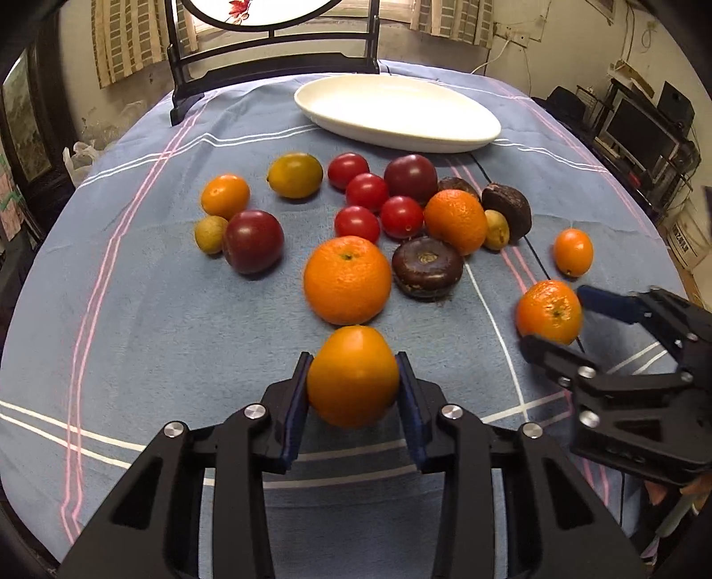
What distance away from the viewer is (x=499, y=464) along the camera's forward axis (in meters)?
0.06

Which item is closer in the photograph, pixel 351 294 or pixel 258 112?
pixel 351 294

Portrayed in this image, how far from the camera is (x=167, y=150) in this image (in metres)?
0.25

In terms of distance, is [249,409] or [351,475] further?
[351,475]

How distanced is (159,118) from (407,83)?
1.440ft

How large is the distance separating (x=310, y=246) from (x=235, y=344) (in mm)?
80

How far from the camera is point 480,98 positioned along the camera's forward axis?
0.42 m

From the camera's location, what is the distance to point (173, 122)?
31.6 cm

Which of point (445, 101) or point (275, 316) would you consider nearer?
point (275, 316)

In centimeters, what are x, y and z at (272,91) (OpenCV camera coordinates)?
(-13.3, -33.5, 35.2)

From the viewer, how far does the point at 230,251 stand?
5.58 inches

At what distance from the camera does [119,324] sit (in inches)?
5.41

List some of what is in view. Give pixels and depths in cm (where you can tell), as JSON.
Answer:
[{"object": "white oval plate", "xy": [396, 112], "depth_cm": 30.3}, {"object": "big orange", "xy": [347, 279], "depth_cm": 12.5}, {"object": "smooth orange kumquat", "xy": [353, 377], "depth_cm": 9.2}, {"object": "dark wooden chair", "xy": [272, 58]}]

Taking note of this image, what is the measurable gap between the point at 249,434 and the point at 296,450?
18 millimetres

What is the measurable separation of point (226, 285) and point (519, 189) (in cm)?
28.1

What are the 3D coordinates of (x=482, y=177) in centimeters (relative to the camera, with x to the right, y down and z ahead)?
(13.0, -11.6, 23.5)

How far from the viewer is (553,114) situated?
0.81 m

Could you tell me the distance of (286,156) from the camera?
0.18 metres
